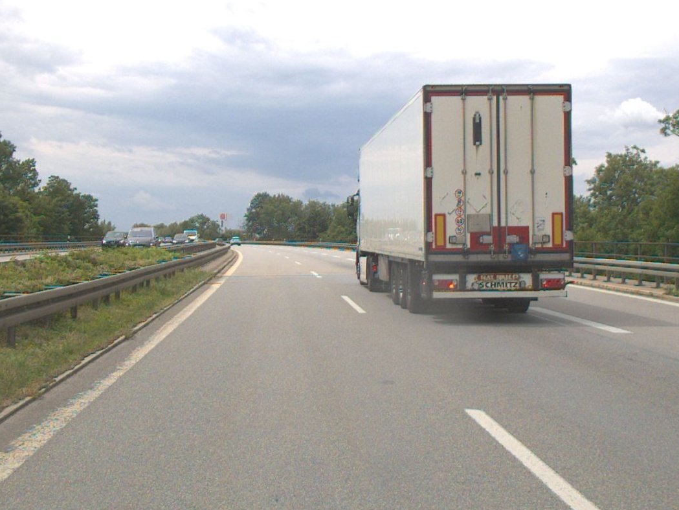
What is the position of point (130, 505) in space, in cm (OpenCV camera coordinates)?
(-125, 143, 625)

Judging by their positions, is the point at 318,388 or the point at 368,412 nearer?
the point at 368,412

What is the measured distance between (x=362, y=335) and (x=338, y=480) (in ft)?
33.6

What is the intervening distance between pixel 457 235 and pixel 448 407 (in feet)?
24.4

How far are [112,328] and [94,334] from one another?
1037mm

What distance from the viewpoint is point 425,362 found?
44.4 feet

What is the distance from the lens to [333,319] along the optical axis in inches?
816

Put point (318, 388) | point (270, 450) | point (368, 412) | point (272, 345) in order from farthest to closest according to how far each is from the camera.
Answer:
point (272, 345) → point (318, 388) → point (368, 412) → point (270, 450)

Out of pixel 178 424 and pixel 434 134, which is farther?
pixel 434 134

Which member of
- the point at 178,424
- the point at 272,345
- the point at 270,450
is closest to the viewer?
the point at 270,450

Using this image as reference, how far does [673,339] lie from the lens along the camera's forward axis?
16.4 meters

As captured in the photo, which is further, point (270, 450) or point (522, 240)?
point (522, 240)

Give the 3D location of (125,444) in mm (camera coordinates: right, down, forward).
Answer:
(-1646, 1391, 8035)

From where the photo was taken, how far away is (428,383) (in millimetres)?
11446

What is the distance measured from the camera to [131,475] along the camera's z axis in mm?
6955

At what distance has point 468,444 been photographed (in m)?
8.14

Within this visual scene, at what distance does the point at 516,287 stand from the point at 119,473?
11201 mm

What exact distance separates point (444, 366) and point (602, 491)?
6327mm

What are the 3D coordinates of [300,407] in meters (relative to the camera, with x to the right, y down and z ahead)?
(-0.38, 1.38, 9.91)

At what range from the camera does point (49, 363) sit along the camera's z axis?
1189 cm

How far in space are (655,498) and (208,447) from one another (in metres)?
3.26

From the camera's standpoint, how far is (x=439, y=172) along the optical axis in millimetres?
17049

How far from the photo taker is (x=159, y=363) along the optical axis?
13.5 metres
